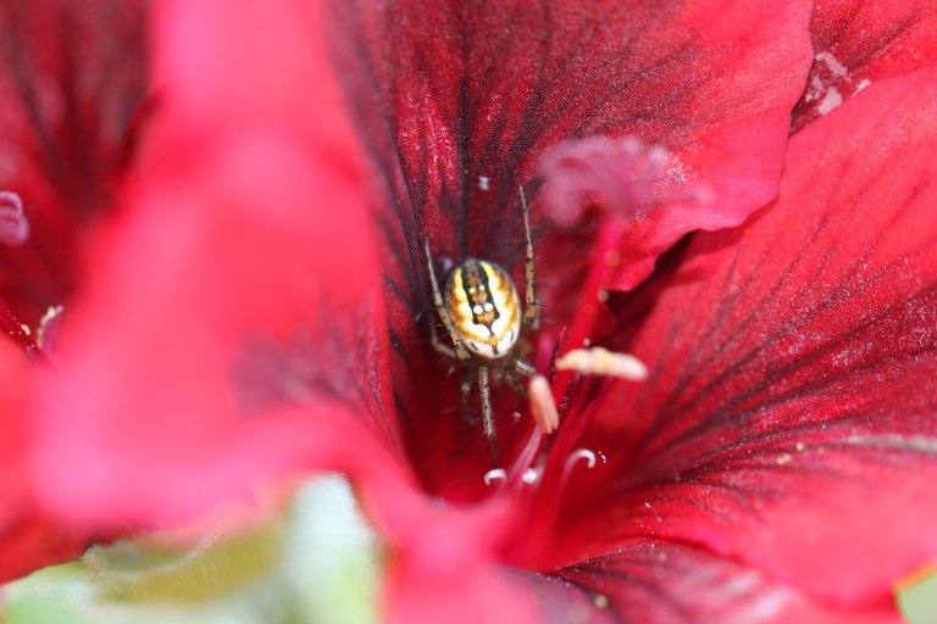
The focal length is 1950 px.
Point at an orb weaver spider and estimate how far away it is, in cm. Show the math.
Pixel: (486, 324)
Edge pixels: (493, 458), (520, 190)
Apparent span = sqrt((520 - 493)^2 + (458 - 190)^2) = 269 px
Physical span ≈ 1.1 cm
Depth = focal length * physical span / apparent span = 1950 * 1.1 / 269 = 8.0 cm
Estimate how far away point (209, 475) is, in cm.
5.8
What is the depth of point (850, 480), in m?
0.071
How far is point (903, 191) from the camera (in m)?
0.076
